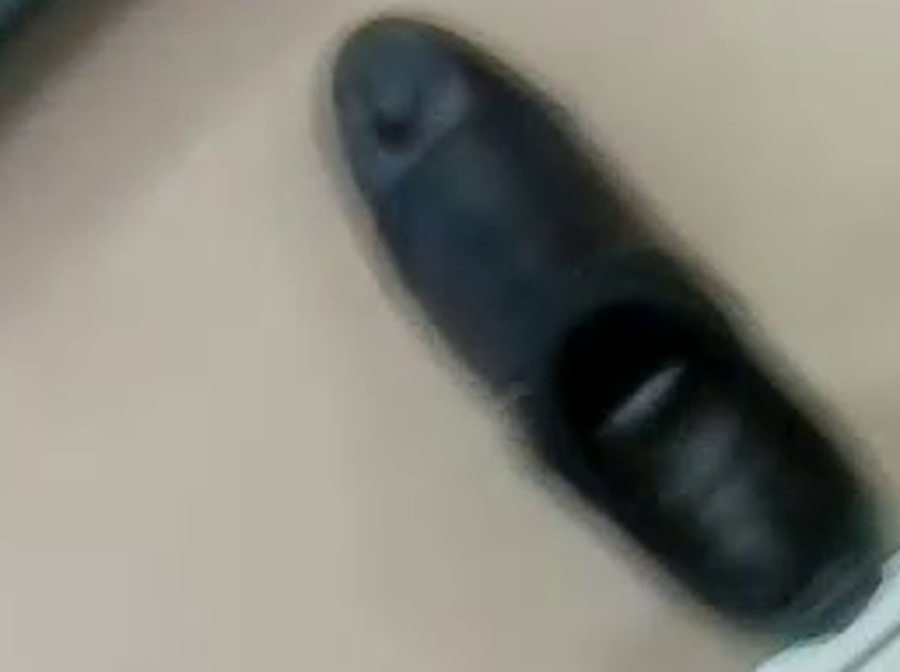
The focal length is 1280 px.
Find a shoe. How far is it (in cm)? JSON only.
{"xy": [621, 369], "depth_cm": 39.6}
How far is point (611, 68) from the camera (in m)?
0.456
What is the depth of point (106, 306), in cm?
49.3
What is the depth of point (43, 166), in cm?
49.7
